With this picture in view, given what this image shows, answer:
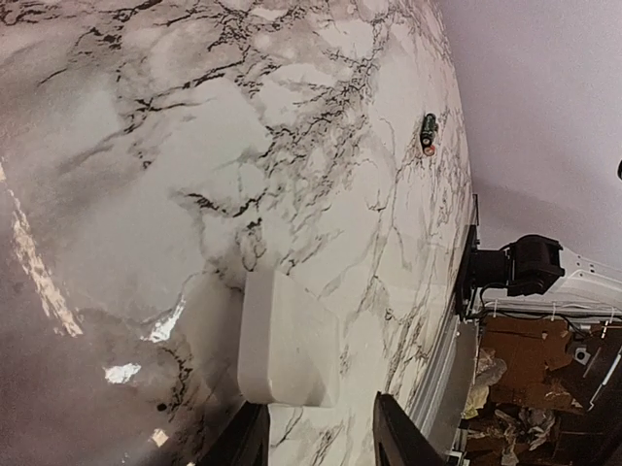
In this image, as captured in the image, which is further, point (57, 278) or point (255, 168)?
point (255, 168)

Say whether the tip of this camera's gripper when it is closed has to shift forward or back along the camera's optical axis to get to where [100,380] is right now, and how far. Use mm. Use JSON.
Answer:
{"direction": "back", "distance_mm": 34}

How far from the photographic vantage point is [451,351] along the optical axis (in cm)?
42.4

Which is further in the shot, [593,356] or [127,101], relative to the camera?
[593,356]

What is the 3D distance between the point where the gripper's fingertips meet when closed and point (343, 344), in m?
0.062

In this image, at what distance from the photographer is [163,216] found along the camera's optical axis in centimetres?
7.6

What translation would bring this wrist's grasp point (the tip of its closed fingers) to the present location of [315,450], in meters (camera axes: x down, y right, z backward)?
(0.048, -0.002, -0.042)

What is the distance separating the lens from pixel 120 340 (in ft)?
0.213

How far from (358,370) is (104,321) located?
0.456ft

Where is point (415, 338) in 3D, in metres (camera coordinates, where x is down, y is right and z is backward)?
(0.083, 0.083, -0.260)

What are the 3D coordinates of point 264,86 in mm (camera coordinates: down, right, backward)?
(-53, -18, -105)

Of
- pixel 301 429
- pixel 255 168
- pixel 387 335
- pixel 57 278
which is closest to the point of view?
pixel 57 278

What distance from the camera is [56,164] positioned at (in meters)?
0.052

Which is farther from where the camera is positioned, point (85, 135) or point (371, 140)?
point (371, 140)

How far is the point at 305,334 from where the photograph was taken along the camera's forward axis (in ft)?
0.330

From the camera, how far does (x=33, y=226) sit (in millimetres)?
48

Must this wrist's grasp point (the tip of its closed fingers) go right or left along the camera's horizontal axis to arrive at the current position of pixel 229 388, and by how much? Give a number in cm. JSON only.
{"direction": "left", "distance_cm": 2.8}

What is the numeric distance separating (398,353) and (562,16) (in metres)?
0.636

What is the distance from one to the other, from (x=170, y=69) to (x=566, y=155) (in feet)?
2.263

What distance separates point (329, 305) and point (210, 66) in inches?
4.17

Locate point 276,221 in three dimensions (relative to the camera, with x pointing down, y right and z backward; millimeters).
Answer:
(-6, -14, -112)

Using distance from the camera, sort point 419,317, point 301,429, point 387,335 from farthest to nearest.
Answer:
point 419,317
point 387,335
point 301,429

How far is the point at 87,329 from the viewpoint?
5.8cm

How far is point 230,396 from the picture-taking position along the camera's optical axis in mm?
93

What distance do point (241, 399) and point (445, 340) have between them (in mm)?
345

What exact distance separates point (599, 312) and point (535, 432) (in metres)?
2.902

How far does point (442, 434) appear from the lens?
461 millimetres
